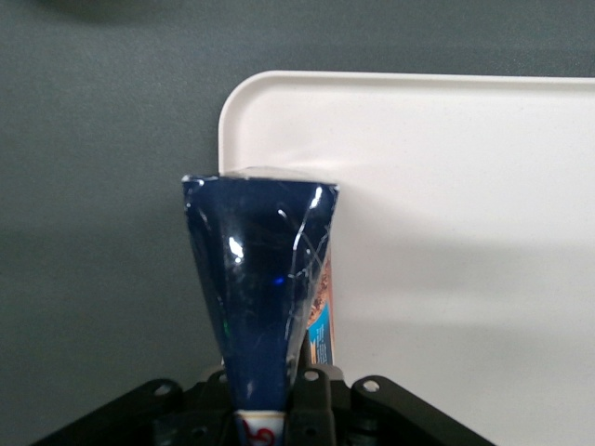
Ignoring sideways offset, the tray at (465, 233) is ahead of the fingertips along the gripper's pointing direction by 5.9 centimeters.
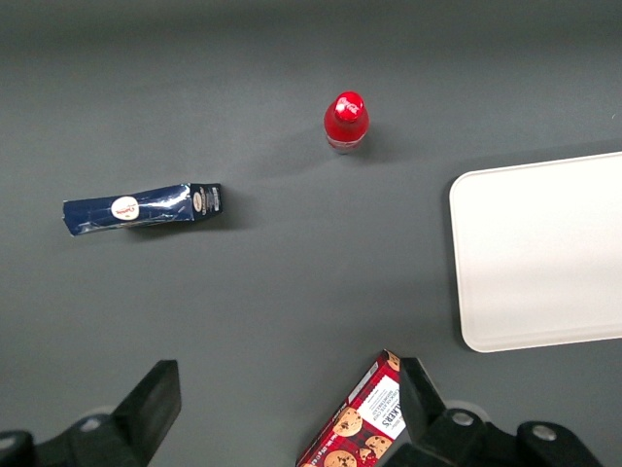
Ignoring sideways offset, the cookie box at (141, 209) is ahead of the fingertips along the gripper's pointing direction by 27.2 centimeters.
